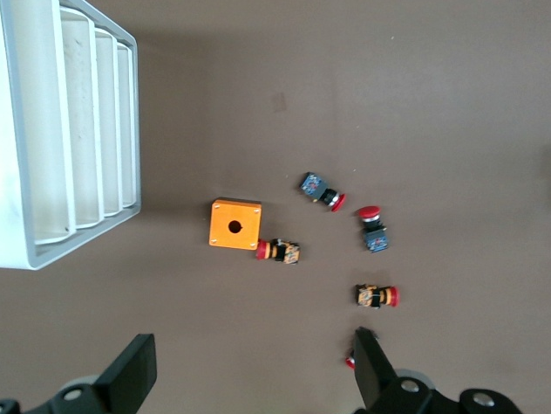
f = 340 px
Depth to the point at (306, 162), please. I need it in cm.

~59.2 centimeters

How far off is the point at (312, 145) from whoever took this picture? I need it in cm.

~58.6 centimeters

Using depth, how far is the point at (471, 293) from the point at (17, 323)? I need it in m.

~0.873 meters

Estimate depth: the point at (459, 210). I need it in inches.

~24.3 inches

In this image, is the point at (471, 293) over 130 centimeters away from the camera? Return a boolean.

false

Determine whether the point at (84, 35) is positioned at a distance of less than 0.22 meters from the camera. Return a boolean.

false

